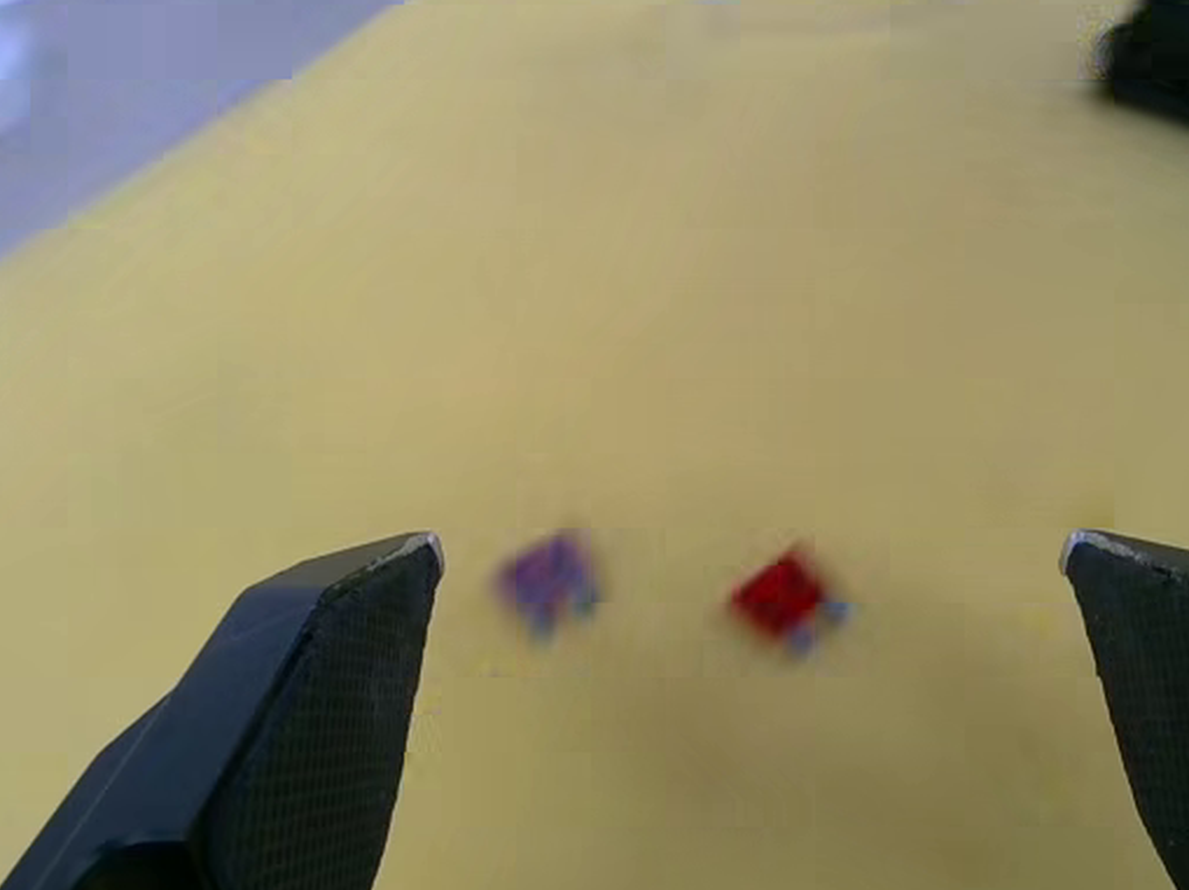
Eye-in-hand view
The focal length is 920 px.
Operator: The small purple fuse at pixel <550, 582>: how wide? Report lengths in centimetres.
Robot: 1.8
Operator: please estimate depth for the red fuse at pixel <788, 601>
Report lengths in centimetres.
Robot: 17.9
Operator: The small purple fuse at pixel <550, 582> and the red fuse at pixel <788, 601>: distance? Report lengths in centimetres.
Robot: 5.0
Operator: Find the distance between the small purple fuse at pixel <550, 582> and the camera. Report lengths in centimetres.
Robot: 19.2
